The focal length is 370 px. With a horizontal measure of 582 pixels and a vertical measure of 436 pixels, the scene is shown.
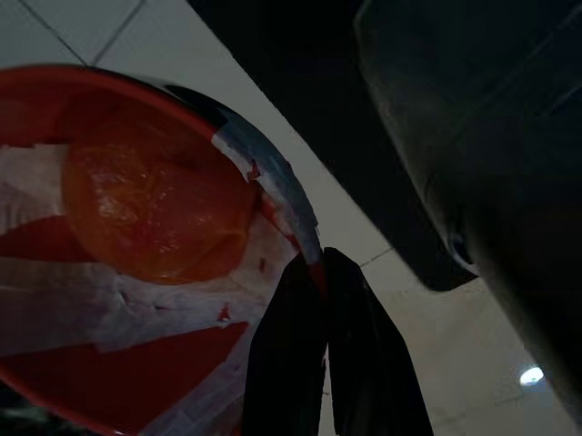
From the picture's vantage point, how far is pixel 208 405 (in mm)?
138

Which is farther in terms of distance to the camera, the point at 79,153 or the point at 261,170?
the point at 79,153

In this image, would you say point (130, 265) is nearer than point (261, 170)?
No

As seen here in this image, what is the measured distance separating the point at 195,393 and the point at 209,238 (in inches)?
2.45

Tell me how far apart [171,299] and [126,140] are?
70mm

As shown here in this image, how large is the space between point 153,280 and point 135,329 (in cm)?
2.2

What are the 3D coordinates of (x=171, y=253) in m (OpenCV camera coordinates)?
(-0.050, 0.015, 0.153)

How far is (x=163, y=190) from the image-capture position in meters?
0.142

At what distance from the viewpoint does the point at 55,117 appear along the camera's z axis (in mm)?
118

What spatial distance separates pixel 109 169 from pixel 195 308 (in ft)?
0.222

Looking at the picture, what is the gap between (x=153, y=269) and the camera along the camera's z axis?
15.7 centimetres

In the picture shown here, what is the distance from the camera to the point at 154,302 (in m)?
0.159

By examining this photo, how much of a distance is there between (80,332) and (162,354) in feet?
0.112

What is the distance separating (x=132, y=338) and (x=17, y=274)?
0.050m

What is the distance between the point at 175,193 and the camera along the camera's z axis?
0.143 meters

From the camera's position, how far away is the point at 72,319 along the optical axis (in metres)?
0.148

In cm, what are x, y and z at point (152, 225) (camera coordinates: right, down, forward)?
(-5.7, 0.3, 14.9)

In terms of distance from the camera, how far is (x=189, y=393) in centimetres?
14.5

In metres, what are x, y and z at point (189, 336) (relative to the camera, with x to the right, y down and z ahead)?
(-0.044, 0.051, 0.157)

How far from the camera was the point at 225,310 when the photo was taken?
0.157m

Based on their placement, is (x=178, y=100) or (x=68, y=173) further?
(x=68, y=173)
